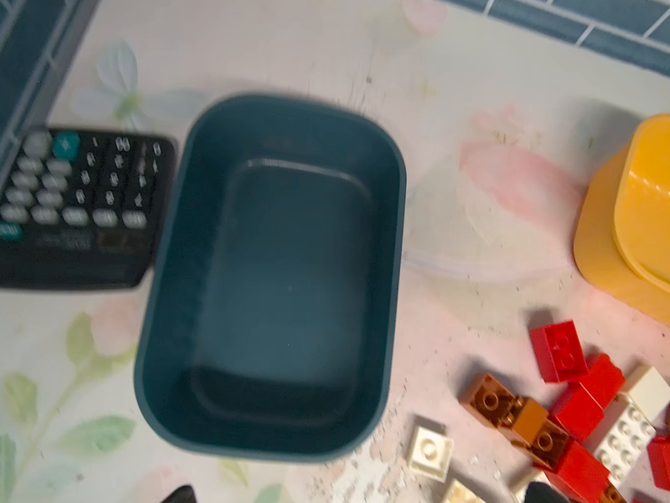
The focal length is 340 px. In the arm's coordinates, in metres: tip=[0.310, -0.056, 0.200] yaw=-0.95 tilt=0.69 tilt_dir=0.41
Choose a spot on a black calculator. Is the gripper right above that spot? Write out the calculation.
Black calculator: at (72, 236)
Spot straight below the gripper: (322, 411)
Error right in the picture ≈ -0.193 m
Error up in the picture ≈ 0.125 m
Picture right, in the arm's axes = (cos(yaw), sin(yaw)) = (cos(-0.95), sin(-0.95)) = (0.582, -0.813)
Picture up, in the arm's axes = (-sin(yaw), cos(yaw)) = (0.813, 0.582)
Move = error right × picture right + error up × picture up = -0.193 × (0.582, -0.813) + 0.125 × (0.813, 0.582) = (-0.011, 0.230) m
Target = tip + move = (0.310, -0.056) + (-0.011, 0.230) = (0.299, 0.174) m
Distance to move = √((-0.011)² + 0.230²) = 0.230 m
Lined up (within 0.02 m)? 0.230 ≥ 0.02, so no
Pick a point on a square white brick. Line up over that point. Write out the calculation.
Square white brick: at (430, 450)
Spot straight below the gripper: (322, 411)
Error right in the picture ≈ 0.092 m
Error up in the picture ≈ -0.031 m
Picture right, in the arm's axes = (cos(yaw), sin(yaw)) = (cos(-0.95), sin(-0.95)) = (0.582, -0.813)
Picture up, in the arm's axes = (-sin(yaw), cos(yaw)) = (0.813, 0.582)
Move = error right × picture right + error up × picture up = 0.092 × (0.582, -0.813) + (-0.031) × (0.813, 0.582) = (0.028, -0.093) m
Target = tip + move = (0.310, -0.056) + (0.028, -0.093) = (0.338, -0.149) m
Distance to move = √(0.028² + (-0.093)²) = 0.097 m
Lined up to begin with (within 0.02 m)? 0.097 ≥ 0.02, so no
